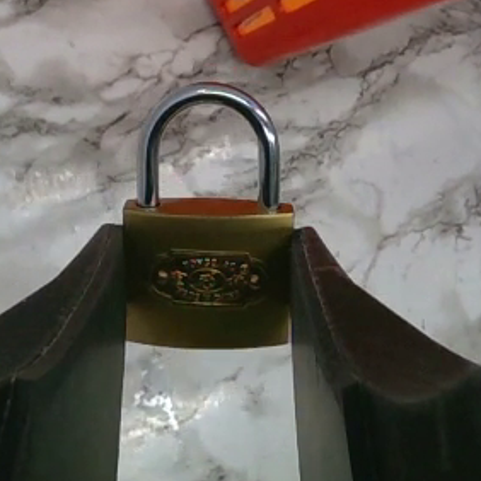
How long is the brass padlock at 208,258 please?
0.057 m
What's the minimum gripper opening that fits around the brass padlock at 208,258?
0.035 m
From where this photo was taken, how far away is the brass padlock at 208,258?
0.141 m
